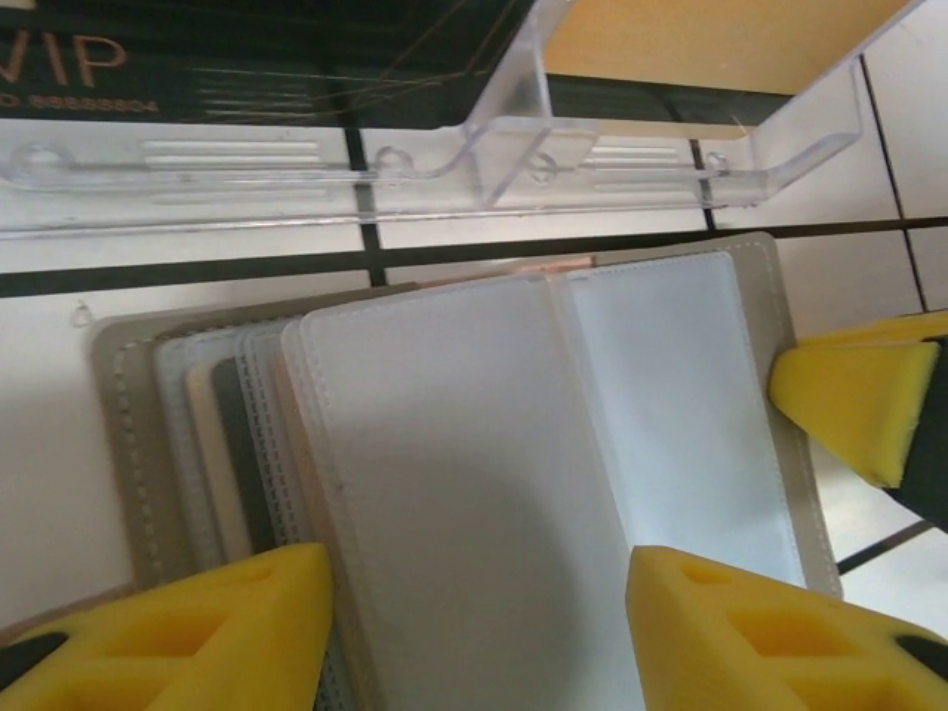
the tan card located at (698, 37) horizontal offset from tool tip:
45 millimeters right.
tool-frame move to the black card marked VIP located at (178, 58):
47 millimeters left, 74 millimeters up, 33 millimeters forward.
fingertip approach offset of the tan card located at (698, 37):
69 millimeters.
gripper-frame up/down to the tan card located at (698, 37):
78 millimeters up.
